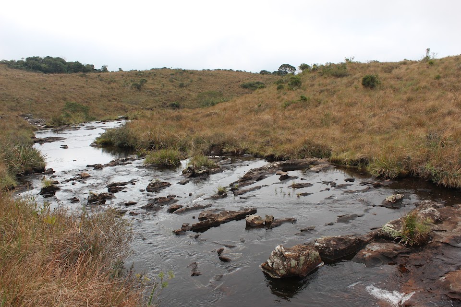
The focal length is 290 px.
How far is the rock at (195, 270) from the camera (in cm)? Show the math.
Edge pixels: (192, 262), (197, 276)
True size ≈ 28.9 cm
Size in the image = sqrt((197 - 192)^2 + (276 - 262)^2) = 15 px
Depth = focal length * true size / size in the image = 290 * 28.9 / 15 = 558.7 cm
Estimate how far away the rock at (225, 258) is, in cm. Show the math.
Edge pixels: (218, 255), (231, 260)
True size ≈ 30.2 cm
Size in the image = sqrt((231 - 218)^2 + (260 - 255)^2) = 14 px
Depth = focal length * true size / size in the image = 290 * 30.2 / 14 = 625.6 cm
